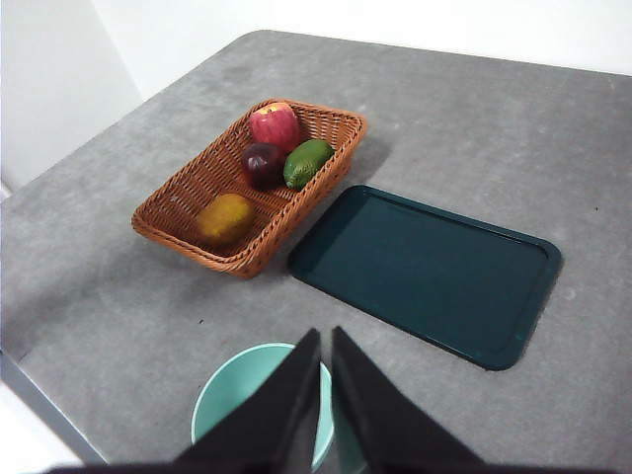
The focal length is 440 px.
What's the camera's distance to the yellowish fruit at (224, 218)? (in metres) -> 0.526m
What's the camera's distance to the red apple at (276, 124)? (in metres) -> 0.607m
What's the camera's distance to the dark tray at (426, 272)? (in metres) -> 0.480m
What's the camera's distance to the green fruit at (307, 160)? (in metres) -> 0.563m
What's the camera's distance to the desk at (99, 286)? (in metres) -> 0.562m
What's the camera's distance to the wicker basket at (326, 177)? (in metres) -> 0.532m
